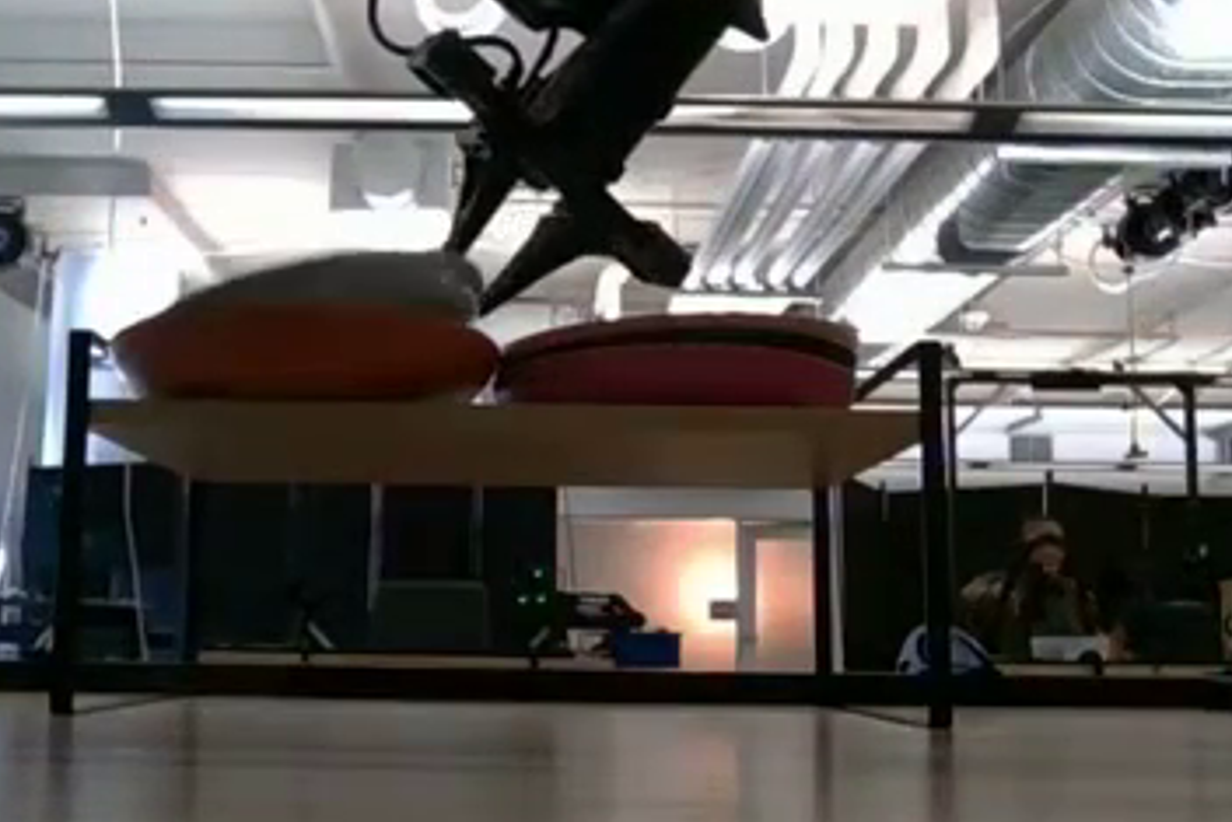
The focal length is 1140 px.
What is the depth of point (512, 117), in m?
0.58
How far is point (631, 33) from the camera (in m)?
0.58
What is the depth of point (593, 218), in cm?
62.0
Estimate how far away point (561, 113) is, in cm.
57.9
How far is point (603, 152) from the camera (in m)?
0.59
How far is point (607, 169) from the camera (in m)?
0.59
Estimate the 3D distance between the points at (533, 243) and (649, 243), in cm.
6.3
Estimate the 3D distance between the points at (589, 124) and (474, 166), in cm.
6.7
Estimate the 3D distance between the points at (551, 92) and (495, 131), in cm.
4.2
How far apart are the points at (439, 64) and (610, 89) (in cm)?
9.1
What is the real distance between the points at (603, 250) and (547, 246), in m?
0.03
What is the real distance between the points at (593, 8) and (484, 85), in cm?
10.4
